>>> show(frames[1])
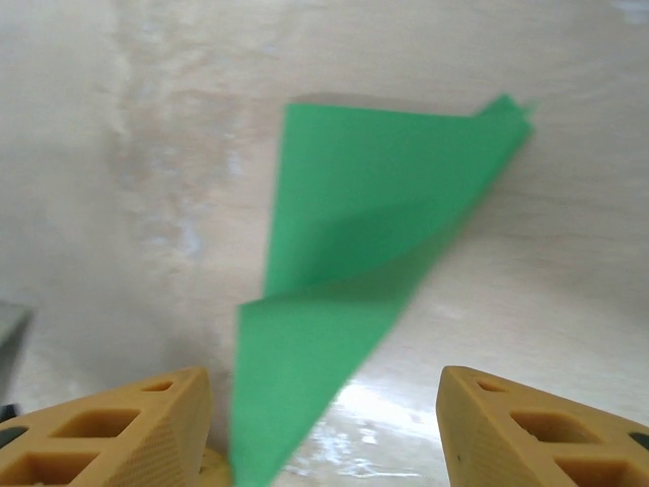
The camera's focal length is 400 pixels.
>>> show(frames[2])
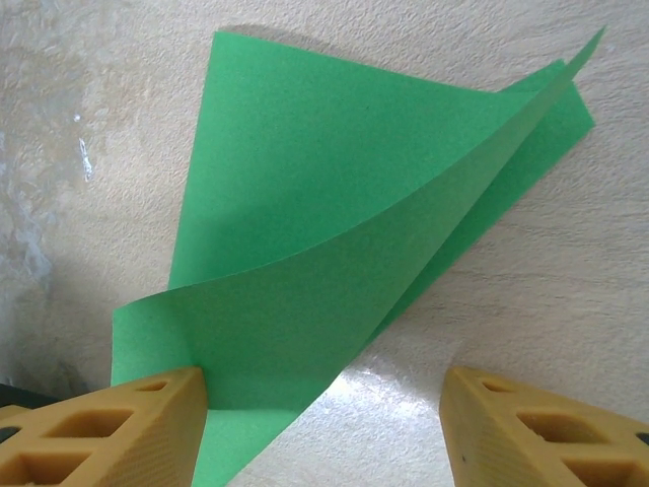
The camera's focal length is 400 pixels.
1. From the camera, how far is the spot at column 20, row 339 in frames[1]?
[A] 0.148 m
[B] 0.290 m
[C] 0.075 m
A
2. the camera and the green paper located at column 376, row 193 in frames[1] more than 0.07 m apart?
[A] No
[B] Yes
B
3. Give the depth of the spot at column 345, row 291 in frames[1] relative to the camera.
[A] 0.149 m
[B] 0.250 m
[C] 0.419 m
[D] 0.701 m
A
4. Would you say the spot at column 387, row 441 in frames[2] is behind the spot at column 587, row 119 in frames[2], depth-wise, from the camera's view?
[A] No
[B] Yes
B
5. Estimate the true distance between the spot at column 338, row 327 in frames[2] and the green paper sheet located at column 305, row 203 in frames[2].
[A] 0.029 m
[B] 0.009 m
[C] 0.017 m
A
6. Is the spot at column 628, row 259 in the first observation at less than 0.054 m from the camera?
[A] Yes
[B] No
B
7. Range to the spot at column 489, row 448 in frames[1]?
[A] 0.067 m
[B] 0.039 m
A
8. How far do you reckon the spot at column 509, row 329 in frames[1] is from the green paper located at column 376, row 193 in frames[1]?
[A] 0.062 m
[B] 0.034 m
A
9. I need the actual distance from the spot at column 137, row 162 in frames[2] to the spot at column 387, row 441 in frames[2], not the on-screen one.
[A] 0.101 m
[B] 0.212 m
A
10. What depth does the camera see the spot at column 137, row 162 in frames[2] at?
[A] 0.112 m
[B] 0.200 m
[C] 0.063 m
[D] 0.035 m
A
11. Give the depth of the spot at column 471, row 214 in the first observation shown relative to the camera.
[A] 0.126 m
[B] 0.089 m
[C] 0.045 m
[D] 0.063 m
A
